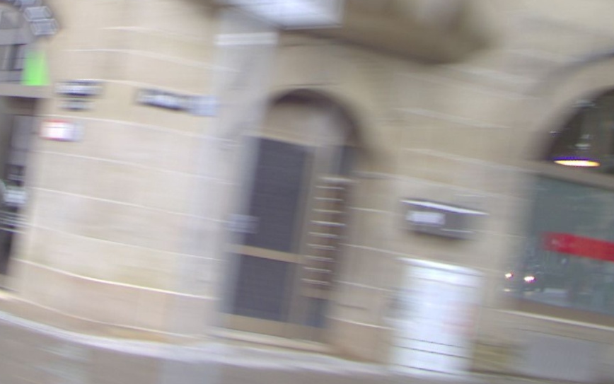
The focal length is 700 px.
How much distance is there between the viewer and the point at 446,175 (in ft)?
25.5

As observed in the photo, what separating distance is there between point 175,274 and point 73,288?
103 centimetres

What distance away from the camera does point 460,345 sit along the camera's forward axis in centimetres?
740

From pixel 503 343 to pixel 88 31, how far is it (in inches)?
215

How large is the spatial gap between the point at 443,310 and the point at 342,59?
267 centimetres

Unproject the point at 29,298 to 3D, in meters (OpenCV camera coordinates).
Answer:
(-2.91, 1.08, 6.97)

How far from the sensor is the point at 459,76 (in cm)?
780

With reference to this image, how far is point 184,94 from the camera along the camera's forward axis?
22.7ft

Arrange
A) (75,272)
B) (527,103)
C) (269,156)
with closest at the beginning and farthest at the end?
(75,272) → (269,156) → (527,103)

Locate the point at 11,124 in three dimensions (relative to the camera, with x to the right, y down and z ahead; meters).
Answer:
(-3.56, -0.79, 8.02)

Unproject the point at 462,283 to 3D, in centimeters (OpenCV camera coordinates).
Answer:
(154, 91, 746)

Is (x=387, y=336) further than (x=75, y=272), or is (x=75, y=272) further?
(x=387, y=336)

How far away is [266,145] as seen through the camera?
757 cm

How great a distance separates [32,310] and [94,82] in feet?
7.81

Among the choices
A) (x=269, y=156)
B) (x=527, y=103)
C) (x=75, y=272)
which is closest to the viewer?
(x=75, y=272)

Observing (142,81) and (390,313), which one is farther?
(390,313)

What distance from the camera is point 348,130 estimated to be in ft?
25.7

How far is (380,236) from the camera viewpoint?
7532mm

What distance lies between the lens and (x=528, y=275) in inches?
330

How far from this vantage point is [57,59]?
7.20 meters

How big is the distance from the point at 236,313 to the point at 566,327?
3.59 meters

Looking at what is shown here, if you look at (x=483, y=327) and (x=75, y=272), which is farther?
(x=483, y=327)

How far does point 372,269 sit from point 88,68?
3597 mm
